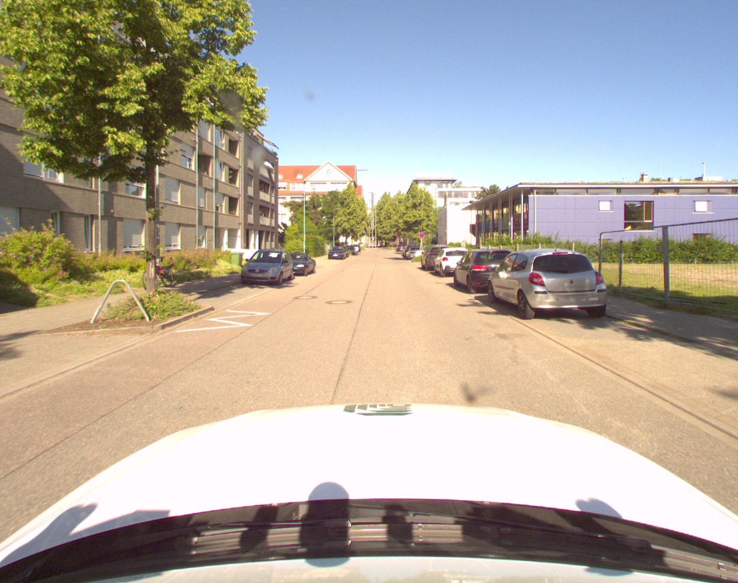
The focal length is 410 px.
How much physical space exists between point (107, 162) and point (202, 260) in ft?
46.4

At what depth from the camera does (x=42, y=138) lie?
7413 millimetres

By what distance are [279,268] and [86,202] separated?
10814mm

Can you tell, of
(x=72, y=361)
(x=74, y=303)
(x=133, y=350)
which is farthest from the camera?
(x=74, y=303)

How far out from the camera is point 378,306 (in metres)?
11.0

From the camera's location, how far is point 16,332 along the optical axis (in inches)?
291

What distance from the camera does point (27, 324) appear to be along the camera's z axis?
8.17 meters

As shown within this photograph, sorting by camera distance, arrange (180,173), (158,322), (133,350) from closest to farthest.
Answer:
(133,350) → (158,322) → (180,173)

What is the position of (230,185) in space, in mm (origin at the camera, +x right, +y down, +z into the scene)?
(-13228, -10070, 38805)

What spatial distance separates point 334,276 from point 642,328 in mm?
16597

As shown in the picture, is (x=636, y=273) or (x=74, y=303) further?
(x=636, y=273)

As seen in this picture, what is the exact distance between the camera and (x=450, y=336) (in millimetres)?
7352

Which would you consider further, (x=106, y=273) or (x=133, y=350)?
(x=106, y=273)

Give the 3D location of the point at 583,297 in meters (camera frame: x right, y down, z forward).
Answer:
(4.33, 0.09, 8.41)

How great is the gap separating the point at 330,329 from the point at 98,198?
18648mm

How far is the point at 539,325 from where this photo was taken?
822cm

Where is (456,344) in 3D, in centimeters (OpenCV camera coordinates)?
(142, 82, 682)

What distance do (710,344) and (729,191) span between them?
44.0 m

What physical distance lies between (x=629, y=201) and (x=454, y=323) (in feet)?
141

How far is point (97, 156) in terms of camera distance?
8853mm

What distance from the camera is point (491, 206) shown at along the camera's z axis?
49.4 meters

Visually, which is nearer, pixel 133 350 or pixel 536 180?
pixel 133 350

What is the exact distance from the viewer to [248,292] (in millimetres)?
14640
